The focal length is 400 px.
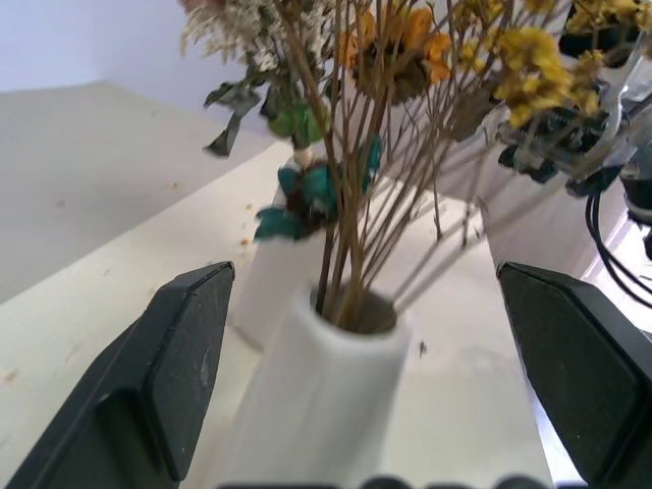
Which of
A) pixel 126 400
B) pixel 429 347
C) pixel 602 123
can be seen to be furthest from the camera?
pixel 429 347

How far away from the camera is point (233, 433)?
0.491 feet

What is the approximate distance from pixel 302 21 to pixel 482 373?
29.7cm

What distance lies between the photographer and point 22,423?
8.16 inches

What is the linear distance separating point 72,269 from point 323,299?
275 mm

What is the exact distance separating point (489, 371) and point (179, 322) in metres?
0.33

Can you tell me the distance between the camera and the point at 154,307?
0.237ft

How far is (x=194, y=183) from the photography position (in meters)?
0.51

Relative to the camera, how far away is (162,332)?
6.6 cm

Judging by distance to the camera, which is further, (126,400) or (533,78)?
(533,78)

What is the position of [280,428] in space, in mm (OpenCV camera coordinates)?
(-15, 61, 134)

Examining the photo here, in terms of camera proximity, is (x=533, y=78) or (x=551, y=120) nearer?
(x=533, y=78)

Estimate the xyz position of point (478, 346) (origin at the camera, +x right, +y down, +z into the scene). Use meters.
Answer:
(0.140, 0.091, 0.364)

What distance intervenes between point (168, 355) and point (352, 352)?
0.07 meters

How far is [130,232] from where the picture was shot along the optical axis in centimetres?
38.2

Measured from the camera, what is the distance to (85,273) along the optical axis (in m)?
0.32

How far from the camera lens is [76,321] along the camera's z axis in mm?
274

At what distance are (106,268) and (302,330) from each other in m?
0.27

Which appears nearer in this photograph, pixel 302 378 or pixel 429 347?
pixel 302 378

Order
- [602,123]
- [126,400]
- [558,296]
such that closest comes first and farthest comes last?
[126,400] < [558,296] < [602,123]

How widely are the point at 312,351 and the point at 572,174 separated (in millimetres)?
216

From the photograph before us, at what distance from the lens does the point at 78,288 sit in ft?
0.99

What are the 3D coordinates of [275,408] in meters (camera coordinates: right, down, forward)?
(-0.017, 0.054, 0.133)
